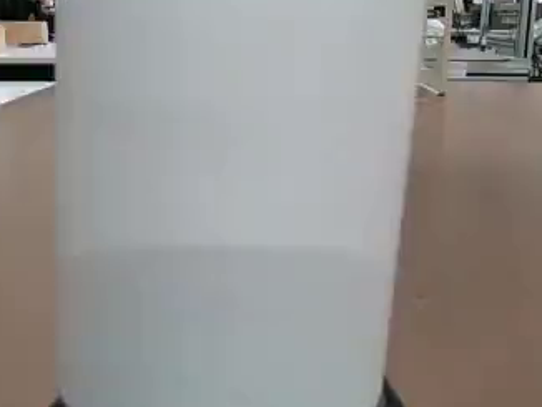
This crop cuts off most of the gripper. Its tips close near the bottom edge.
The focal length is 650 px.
To point right at the white lid at (236, 108), I need to shift 5 mm right and 69 mm up.
